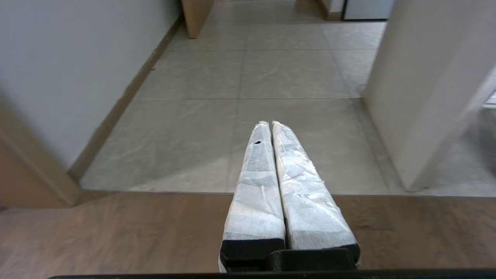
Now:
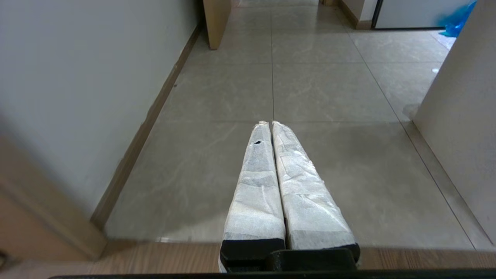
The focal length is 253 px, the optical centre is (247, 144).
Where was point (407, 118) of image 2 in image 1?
[358, 95]
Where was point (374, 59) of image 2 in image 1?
[338, 46]
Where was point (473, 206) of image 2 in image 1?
[396, 162]
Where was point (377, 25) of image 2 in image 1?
[346, 17]
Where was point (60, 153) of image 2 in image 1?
[39, 111]
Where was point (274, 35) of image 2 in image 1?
[251, 26]
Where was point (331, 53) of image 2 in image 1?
[300, 41]
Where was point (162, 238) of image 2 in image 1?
[129, 189]
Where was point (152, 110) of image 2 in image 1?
[130, 88]
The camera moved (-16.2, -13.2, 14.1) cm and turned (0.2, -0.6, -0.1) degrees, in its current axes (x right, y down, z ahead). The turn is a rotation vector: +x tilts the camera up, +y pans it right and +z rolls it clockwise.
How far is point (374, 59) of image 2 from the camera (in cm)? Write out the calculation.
Same point in image 1: (338, 46)
Lens distortion: small
Corrected for the turn = (338, 46) rotated by (-0.2, 0.6, 0.1) degrees = (341, 47)
Shift in x = 341 − 374 = -33 px
Pixels from centre = 341 − 247 = 94 px
Depth = (focal length × move right − pixels from centre × move ahead) / shift = (253 × (-16.2) − 94 × 14.1) / (-33) = (-4098.6 − 1325.4) / (-33) = -5424 / (-33) = 164.4 cm
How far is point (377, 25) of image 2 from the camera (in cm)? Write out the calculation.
Same point in image 1: (346, 17)
Lens distortion: small
Corrected for the turn = (346, 17) rotated by (-0.2, 0.6, 0.1) degrees = (349, 18)
Shift in x = 349 − 377 = -28 px
Pixels from centre = 349 − 247 = 102 px
Depth = (focal length × move right − pixels from centre × move ahead) / shift = (253 × (-16.2) − 102 × 14.1) / (-28) = (-4098.6 − 1438.2) / (-28) = -5536.8 / (-28) = 197.7 cm
